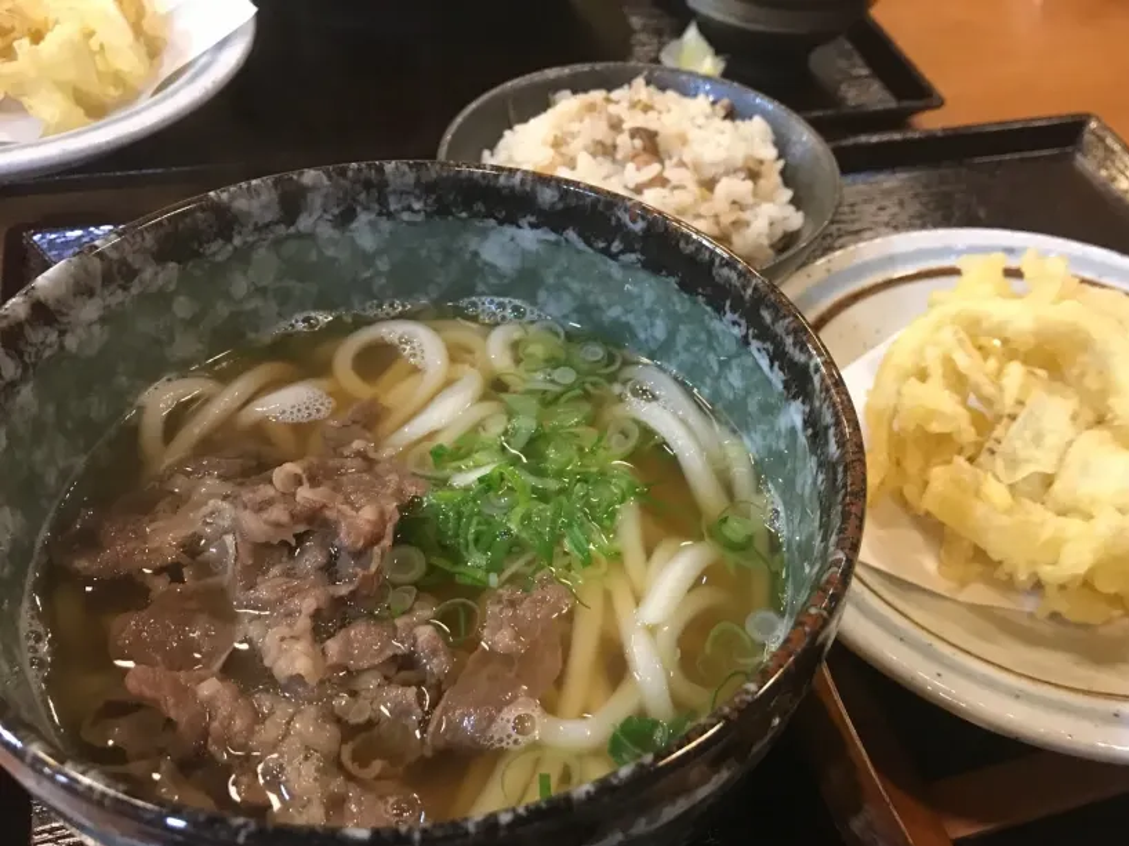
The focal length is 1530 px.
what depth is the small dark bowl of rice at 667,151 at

47.3 cm

